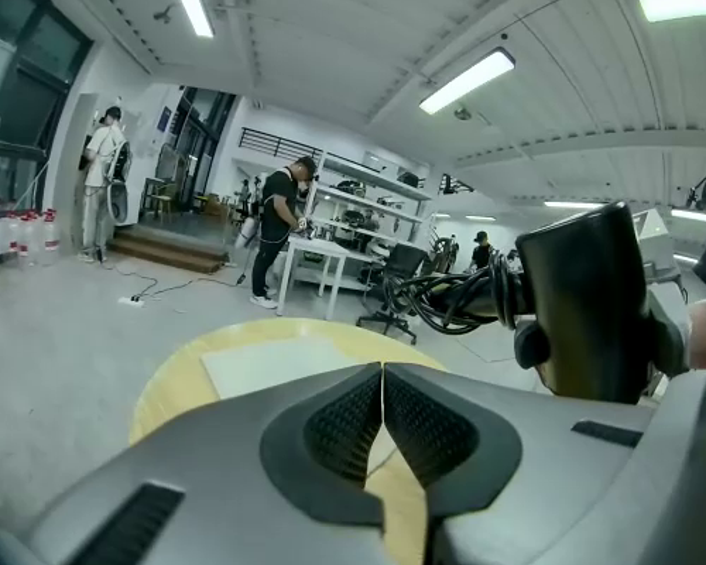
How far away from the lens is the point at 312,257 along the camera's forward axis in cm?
383.6

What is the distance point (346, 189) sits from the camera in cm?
296.8

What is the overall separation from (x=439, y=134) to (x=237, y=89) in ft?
11.40

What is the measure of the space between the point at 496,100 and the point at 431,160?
6.600 ft

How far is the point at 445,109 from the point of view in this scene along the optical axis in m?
2.21

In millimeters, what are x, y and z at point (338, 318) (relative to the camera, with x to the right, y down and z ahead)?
(-182, 438, 2596)

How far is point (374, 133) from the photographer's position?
3.42m

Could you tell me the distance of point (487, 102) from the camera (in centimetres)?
174.2

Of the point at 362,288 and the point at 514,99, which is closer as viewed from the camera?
the point at 514,99

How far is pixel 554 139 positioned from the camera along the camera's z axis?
5.673 feet

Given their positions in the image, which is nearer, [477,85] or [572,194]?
[477,85]

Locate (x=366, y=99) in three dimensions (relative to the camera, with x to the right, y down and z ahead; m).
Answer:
(0.134, -2.771, 2.577)

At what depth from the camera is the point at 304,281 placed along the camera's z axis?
3503 mm

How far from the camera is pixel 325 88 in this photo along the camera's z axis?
250.7 cm

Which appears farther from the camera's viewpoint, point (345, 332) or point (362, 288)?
point (362, 288)

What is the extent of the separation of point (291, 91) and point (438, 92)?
8.397 feet

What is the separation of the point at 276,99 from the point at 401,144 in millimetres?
2415

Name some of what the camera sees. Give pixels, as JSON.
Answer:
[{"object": "dryer", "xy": [592, 304]}, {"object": "bag", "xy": [280, 362]}]
